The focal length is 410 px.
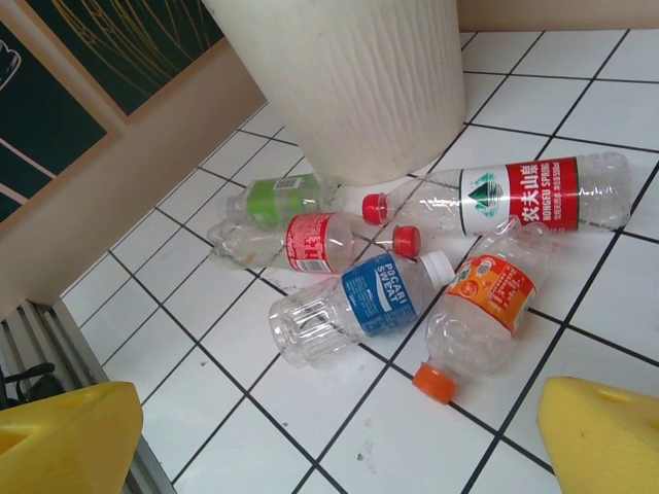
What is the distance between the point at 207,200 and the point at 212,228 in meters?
0.172

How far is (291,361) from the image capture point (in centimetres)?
34.8

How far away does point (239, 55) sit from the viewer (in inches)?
16.35

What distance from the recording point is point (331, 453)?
0.321m

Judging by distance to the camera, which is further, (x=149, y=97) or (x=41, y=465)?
(x=149, y=97)

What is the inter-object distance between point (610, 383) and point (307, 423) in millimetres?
229

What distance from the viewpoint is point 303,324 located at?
33.6 centimetres

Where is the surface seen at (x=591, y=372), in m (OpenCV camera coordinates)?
(0.186, 0.086, 0.285)

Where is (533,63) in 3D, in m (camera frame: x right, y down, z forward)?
(0.264, -0.242, 0.519)

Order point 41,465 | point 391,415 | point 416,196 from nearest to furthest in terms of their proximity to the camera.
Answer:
point 41,465, point 391,415, point 416,196

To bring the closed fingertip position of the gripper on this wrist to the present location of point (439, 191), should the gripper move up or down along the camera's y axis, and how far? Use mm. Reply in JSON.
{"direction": "up", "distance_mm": 88}

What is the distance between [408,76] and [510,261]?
20.8cm

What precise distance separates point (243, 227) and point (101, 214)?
14.73 inches

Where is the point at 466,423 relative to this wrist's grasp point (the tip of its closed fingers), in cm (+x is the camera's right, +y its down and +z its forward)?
(9.9, 9.2, 20.3)

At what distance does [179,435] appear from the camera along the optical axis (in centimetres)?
38.5

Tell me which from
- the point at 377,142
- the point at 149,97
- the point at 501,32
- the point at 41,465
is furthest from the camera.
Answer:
the point at 149,97

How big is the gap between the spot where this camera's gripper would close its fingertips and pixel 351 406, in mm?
263

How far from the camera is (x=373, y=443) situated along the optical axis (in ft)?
1.026

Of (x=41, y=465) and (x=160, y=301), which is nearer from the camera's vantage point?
(x=41, y=465)

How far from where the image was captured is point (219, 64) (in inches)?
29.60

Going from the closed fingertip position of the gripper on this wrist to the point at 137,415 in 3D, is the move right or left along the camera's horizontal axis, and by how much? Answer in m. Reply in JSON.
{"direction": "left", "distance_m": 0.046}

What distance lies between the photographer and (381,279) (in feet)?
1.071

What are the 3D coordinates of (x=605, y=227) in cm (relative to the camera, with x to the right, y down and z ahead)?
(23.1, -2.0, 33.7)

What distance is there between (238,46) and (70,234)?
1.536 feet

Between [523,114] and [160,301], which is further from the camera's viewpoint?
[160,301]

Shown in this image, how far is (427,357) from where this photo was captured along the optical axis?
13.30 inches

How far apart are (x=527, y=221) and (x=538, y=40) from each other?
354 millimetres
